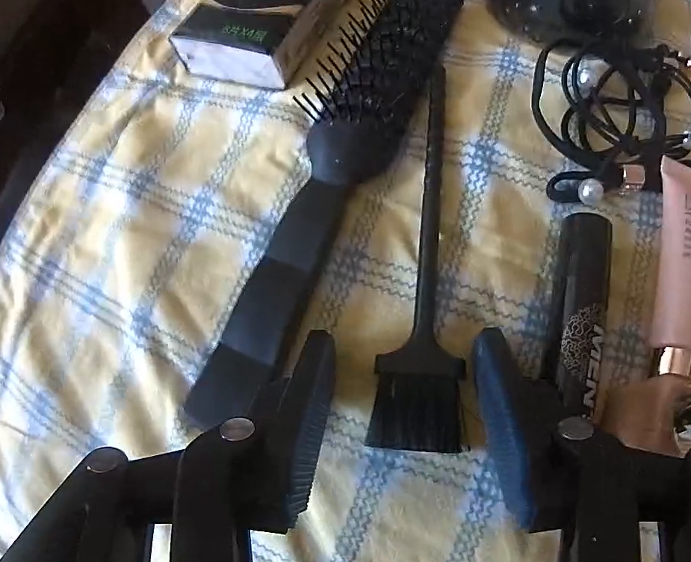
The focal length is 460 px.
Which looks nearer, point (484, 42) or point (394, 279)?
point (394, 279)

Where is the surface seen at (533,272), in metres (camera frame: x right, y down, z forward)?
(0.054, -0.002, 0.124)

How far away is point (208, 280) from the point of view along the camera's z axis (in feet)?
0.474

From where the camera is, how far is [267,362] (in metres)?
0.126

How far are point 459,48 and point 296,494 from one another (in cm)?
15.9

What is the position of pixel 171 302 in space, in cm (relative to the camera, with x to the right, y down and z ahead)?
(-5.7, 0.8, 14.4)

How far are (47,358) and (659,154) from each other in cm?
22.8

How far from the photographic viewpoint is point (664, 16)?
146 mm

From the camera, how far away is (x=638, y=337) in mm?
112

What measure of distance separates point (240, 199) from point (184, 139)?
4.0 centimetres

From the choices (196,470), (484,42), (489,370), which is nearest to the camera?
(196,470)

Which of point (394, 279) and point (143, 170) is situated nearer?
point (394, 279)

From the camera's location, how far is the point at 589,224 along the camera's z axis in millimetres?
116

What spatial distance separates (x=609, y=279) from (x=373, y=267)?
0.223 feet

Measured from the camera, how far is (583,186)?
120 millimetres

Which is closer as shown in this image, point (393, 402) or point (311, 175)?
point (393, 402)

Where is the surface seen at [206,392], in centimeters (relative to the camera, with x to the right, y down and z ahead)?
(-4.0, 3.3, 12.6)

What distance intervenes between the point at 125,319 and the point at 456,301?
10.8 centimetres

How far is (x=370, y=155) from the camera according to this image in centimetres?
14.2

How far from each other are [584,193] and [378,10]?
116mm

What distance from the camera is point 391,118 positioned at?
0.473 ft

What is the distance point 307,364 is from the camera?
107mm

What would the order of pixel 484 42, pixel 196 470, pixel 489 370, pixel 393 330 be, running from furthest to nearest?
pixel 484 42 → pixel 393 330 → pixel 489 370 → pixel 196 470
